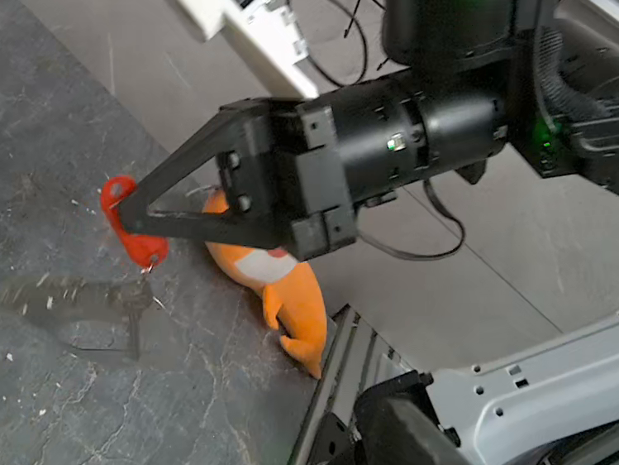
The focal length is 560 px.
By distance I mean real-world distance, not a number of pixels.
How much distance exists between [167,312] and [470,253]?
1.375 ft

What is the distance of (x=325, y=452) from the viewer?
2.040 ft

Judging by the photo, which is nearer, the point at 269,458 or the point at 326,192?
the point at 326,192

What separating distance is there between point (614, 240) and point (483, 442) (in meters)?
0.38

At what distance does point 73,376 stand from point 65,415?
0.03 m

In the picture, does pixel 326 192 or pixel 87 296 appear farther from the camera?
pixel 87 296

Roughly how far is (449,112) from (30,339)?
36.3 cm

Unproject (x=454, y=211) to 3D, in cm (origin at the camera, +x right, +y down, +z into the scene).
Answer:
(17.5, -3.3, 80.5)

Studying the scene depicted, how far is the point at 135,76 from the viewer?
83.5 cm

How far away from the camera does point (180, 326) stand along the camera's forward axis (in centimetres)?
59.0

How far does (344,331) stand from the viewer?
822mm

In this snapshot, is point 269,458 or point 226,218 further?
point 269,458

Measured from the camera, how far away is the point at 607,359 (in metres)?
0.49

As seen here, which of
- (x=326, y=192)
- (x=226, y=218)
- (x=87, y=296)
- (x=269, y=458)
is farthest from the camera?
(x=269, y=458)

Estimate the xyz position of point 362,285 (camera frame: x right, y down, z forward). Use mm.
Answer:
(63, 64, 867)

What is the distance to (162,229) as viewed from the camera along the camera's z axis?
0.28 m

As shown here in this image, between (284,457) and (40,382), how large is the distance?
0.26 metres

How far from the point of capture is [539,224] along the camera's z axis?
2.578 feet

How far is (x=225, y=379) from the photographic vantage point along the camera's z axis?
0.59 meters

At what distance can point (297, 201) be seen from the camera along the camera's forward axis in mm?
267

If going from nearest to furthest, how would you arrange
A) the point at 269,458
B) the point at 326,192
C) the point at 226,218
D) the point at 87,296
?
1. the point at 326,192
2. the point at 226,218
3. the point at 87,296
4. the point at 269,458

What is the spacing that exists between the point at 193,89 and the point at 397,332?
17.24 inches

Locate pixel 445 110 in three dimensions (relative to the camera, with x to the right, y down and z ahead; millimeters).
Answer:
(64, -60, 302)
